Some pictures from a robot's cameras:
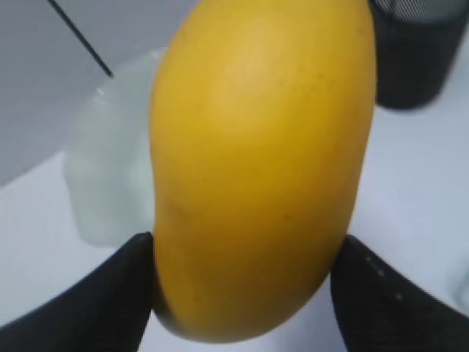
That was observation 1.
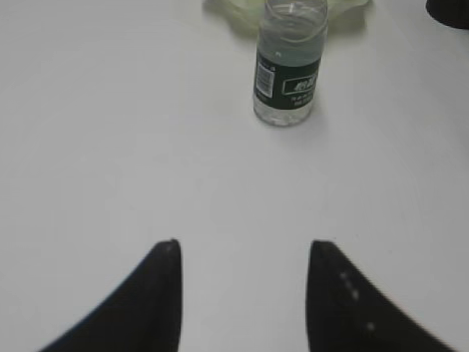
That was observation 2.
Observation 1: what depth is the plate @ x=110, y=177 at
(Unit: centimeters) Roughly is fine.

Around 33 cm.

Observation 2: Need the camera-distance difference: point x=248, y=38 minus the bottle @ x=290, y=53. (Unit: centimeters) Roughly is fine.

Around 15 cm.

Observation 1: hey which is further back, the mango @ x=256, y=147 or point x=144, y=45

Point x=144, y=45.

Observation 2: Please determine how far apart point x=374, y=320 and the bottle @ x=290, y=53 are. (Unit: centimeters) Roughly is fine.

Around 34 cm.

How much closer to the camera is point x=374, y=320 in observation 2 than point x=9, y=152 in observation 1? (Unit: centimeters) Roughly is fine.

29 cm.

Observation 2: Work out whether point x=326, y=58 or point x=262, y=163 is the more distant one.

Point x=326, y=58.

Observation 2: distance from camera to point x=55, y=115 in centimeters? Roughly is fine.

Around 47 cm.

